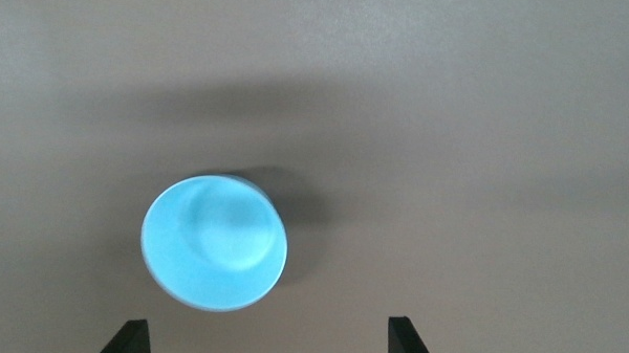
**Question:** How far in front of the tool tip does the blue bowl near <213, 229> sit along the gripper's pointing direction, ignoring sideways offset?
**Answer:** 19.8 cm

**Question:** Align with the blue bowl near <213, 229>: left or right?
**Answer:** left

